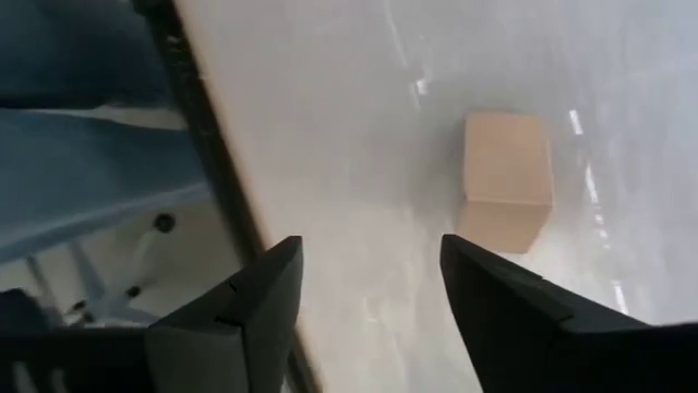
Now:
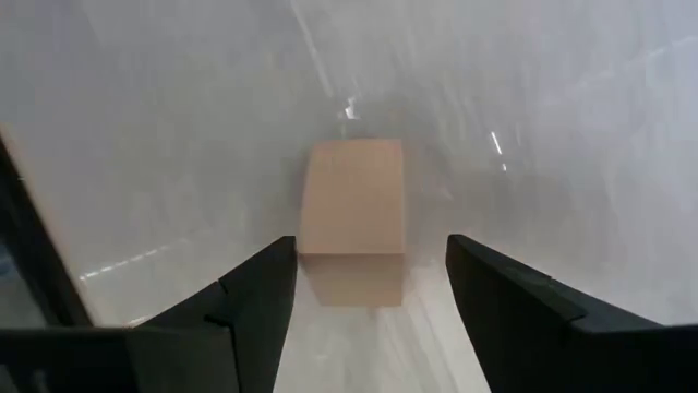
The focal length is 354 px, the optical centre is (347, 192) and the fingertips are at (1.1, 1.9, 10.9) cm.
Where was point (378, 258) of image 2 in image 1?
[525, 209]
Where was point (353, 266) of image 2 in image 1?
[500, 215]
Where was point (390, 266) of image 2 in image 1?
[530, 216]
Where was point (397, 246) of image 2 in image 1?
[542, 198]
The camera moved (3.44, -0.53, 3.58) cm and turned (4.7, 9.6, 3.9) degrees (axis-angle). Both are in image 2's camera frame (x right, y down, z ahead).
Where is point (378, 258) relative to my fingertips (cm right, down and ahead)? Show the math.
Match in image 1: (525, 209)
Lens distortion: small
Corrected for the turn = (525, 209) rotated by (-4.7, -9.6, -3.9) degrees = (458, 227)
Disparity in x = 458 - 378 = 80 px
Pixels from centre = 458 - 347 = 111 px
Depth = (focal length * move right - pixels from centre * move ahead) / disparity = (354 * 3.44 - 111 * 3.58) / 80 = (1217.76 - 397.38) / 80 = 820.38 / 80 = 10.3 cm
Right of the camera = (x - centre x) * depth / focal length = (378 - 347) * 10.3 / 354 = 0.9 cm
Down from the camera = (y - centre y) * depth / focal length = (258 - 192) * 10.3 / 354 = 1.9 cm
Offset = (right, down, depth) - fingertips = (0.9, 1.9, 10.3) - (1.1, 1.9, 10.9) = (-0.2, 0.0, -0.6) cm
Between the fingers? yes
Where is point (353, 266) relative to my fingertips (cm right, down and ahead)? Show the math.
Match in image 1: (500, 215)
Lens distortion: small
Corrected for the turn = (500, 215) rotated by (-4.7, -9.6, -3.9) degrees = (437, 234)
Disparity in x = 437 - 353 = 84 px
Pixels from centre = 437 - 347 = 90 px
Depth = (focal length * move right - pixels from centre * move ahead) / disparity = (354 * 3.44 - 90 * 3.58) / 84 = (1217.76 - 322.2) / 84 = 895.56 / 84 = 10.7 cm
Right of the camera = (x - centre x) * depth / focal length = (353 - 347) * 10.7 / 354 = 0.2 cm
Down from the camera = (y - centre y) * depth / focal length = (266 - 192) * 10.7 / 354 = 2.2 cm
Offset = (right, down, depth) - fingertips = (0.2, 2.2, 10.7) - (1.1, 1.9, 10.9) = (-0.9, 0.3, -0.2) cm
Between the fingers? yes
